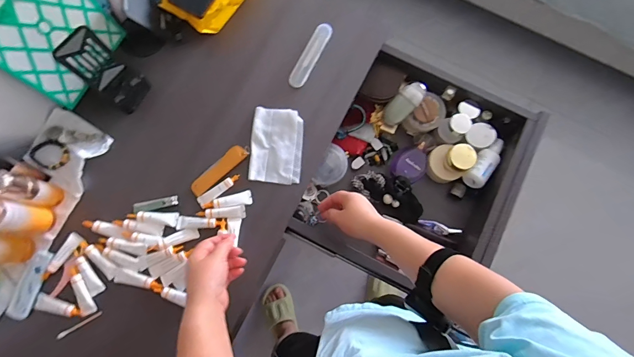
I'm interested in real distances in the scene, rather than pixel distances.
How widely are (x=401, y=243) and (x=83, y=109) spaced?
23.72 inches

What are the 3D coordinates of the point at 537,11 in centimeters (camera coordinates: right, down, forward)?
(83.3, -63.1, 134.9)

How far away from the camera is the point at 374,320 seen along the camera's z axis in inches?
19.89

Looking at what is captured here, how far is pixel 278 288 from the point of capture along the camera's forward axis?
4.304 feet

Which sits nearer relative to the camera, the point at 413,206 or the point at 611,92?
the point at 413,206

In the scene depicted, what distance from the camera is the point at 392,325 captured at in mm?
487

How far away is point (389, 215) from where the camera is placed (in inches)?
28.96

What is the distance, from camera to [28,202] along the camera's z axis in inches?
22.24

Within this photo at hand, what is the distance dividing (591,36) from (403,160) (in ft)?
3.62

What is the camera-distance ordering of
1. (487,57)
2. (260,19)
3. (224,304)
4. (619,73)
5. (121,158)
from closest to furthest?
(224,304) < (121,158) < (260,19) < (619,73) < (487,57)

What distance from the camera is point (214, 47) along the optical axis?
688mm

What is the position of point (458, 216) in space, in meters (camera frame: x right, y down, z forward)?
(0.298, 0.080, 0.754)

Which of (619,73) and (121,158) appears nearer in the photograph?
(121,158)

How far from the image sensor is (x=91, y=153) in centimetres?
62.7

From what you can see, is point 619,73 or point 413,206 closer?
point 413,206

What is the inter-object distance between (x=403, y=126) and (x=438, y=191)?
0.16 metres

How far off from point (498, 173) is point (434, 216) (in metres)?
0.16

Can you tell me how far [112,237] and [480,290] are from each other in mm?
569

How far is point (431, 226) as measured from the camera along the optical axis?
0.74 metres

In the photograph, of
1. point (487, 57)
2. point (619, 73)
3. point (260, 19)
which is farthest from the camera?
point (487, 57)

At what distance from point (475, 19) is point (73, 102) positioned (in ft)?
5.08

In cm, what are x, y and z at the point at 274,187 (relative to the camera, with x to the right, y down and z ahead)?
(-7.5, 1.6, 63.7)

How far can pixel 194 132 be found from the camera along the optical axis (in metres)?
0.66
